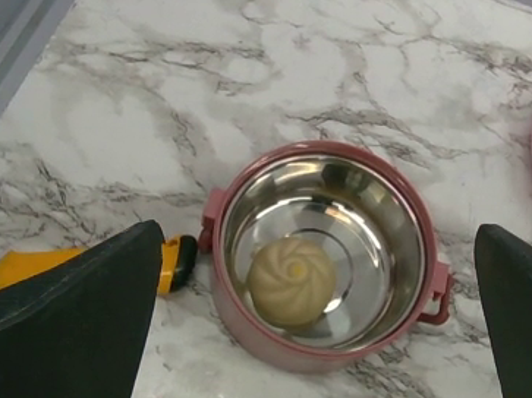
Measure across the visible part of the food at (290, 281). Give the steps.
Real size ≈ 5.6 cm
Opposite edges: (253, 263), (329, 301)
Size in the image = √((329 - 253)² + (301 - 263)²) = 85 px
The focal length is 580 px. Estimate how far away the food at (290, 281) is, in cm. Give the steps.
Distance = focal length · real size / size in the image = 580 · 5.6 / 85 = 38.2 cm
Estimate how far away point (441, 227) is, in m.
0.46
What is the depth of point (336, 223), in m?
0.43
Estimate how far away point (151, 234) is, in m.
0.14
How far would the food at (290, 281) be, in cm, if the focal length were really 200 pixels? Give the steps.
Distance = focal length · real size / size in the image = 200 · 5.6 / 85 = 13.2 cm
